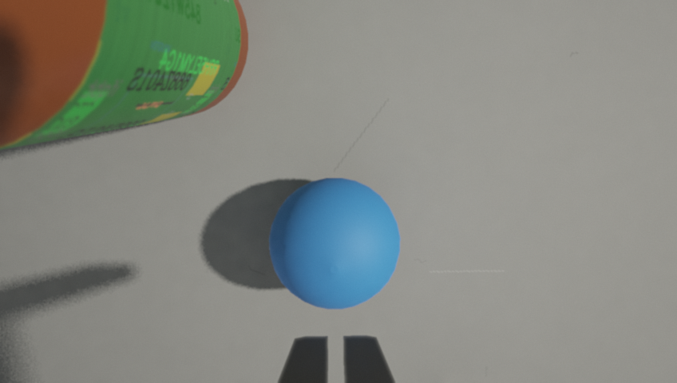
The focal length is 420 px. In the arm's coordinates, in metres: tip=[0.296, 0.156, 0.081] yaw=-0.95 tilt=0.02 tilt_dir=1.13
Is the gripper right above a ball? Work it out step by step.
Ball: pixel (334, 243)
Going straight down, the gripper lands at: (336, 260)
Gap right in the image ~ 0.000 m
Gap up in the image ~ 0.006 m
Image right, in the arm's axes = (cos(yaw), sin(yaw)) = (cos(-0.95), sin(-0.95)) = (0.582, -0.813)
Image up, in the arm's axes = (-sin(yaw), cos(yaw)) = (0.813, 0.582)
Move = gap right * image right + gap up * image up = 0.000 * (0.582, -0.813) + 0.006 * (0.813, 0.582) = (0.005, 0.003) m
Goal = tip + move = (0.296, 0.156) + (0.005, 0.003) = (0.301, 0.159) m
Length of the move = sqrt(0.005**2 + 0.003**2) = 0.006 m
Lined up (within 0.02 m)? 0.006 < 0.02, so yes
